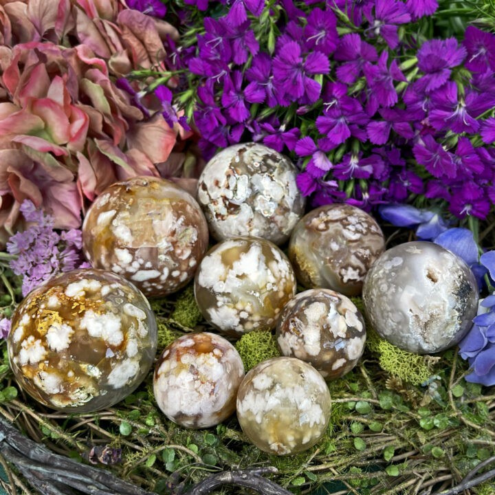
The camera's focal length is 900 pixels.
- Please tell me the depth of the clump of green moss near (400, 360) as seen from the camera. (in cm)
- 43cm
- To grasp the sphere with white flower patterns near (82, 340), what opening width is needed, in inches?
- 3in
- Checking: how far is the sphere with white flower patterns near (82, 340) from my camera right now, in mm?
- 391mm
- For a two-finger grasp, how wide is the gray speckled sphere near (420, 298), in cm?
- 5cm
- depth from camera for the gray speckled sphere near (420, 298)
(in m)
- 0.41m
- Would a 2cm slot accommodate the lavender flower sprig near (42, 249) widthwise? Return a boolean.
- false
